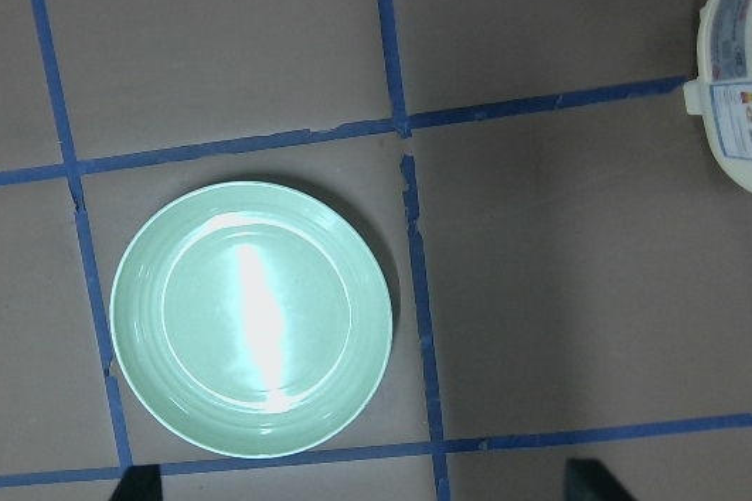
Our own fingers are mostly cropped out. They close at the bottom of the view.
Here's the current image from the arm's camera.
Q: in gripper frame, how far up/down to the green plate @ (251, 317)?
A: down: 1.3in
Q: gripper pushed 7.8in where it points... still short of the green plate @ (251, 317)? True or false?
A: true
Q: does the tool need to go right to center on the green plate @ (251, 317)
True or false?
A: false
